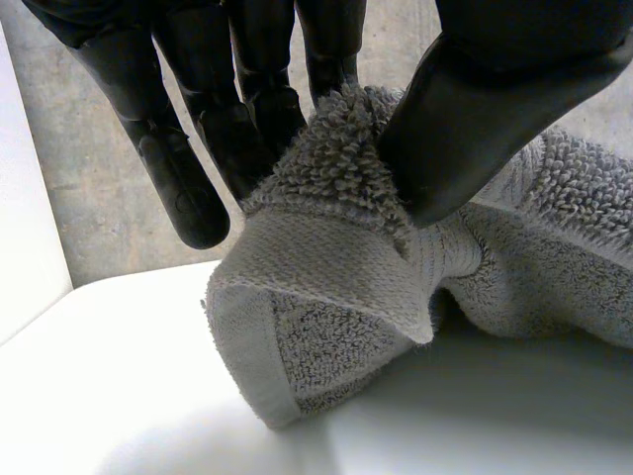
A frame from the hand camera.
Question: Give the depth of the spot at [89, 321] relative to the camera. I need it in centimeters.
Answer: ~41.4 centimeters

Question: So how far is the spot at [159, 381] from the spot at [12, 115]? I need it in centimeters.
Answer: ~41.2 centimeters

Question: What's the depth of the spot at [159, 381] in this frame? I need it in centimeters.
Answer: ~28.8 centimeters

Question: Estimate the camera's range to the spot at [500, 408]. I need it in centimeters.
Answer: ~21.2 centimeters

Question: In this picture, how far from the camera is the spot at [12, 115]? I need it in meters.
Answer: ~0.475 meters

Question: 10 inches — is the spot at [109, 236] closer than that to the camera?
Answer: no

